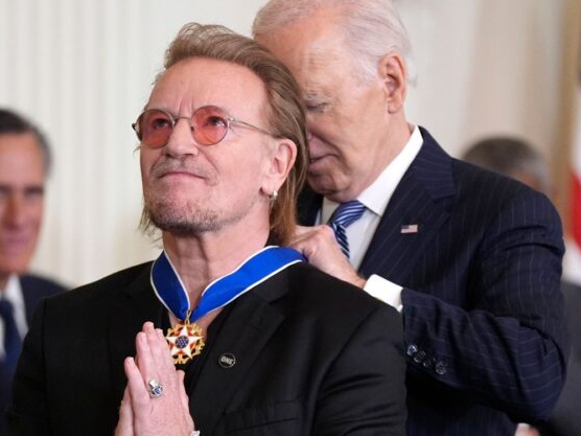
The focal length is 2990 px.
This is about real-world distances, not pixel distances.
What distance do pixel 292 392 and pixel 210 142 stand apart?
50 cm

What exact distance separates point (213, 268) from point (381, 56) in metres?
1.00

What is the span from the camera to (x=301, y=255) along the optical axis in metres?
5.76

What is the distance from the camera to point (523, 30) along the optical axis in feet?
48.0

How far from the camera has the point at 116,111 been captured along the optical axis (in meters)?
11.9

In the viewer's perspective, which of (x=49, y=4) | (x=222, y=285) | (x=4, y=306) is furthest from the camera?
(x=49, y=4)

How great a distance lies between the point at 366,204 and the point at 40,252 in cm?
550

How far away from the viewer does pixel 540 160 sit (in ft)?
36.6

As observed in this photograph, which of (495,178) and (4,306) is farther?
(4,306)

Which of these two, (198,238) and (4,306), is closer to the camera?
(198,238)

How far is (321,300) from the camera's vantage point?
5.43 metres

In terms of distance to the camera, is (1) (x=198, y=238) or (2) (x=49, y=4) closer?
(1) (x=198, y=238)

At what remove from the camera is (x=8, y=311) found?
9444 millimetres

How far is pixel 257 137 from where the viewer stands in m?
5.52

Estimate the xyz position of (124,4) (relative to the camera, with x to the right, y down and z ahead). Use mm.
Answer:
(-661, -850, 11947)

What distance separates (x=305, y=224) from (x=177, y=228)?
1392mm

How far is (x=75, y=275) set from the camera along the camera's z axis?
469 inches

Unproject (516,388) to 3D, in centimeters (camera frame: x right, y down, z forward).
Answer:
(42, 32, 557)

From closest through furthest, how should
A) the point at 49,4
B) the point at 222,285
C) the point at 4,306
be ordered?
the point at 222,285, the point at 4,306, the point at 49,4

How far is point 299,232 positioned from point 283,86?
363 mm

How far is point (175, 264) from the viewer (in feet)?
18.3

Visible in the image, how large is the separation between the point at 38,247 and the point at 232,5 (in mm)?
1530

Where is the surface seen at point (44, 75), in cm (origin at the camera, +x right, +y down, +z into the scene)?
(-96, -55, 1164)
